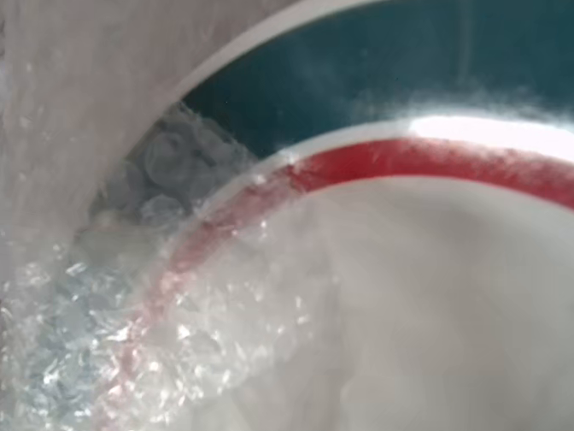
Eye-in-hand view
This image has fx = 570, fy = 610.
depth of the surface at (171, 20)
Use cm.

14.5 cm

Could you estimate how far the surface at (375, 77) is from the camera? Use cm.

9.8 cm

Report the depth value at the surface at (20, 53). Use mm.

194 mm

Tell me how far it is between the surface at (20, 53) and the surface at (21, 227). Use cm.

5.6 cm

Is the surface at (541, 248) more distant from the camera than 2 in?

Yes

